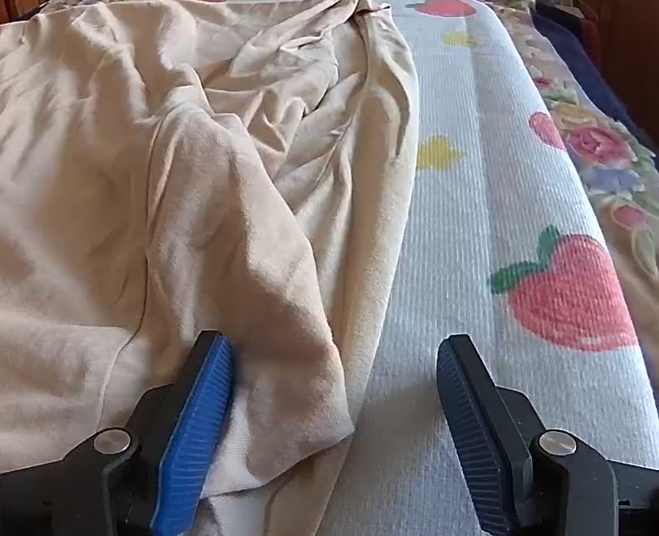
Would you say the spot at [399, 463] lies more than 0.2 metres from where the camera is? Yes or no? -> No.
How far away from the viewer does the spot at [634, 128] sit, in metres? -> About 0.742 metres.
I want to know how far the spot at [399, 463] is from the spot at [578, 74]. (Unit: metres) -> About 0.987 metres.
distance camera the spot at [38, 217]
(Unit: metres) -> About 0.171 metres.
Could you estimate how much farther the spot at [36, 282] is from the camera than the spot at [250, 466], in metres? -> About 0.038 metres.
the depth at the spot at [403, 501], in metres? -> About 0.110 metres.
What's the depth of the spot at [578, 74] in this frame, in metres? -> About 0.865 metres.
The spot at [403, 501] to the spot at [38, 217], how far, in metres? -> About 0.161 metres.
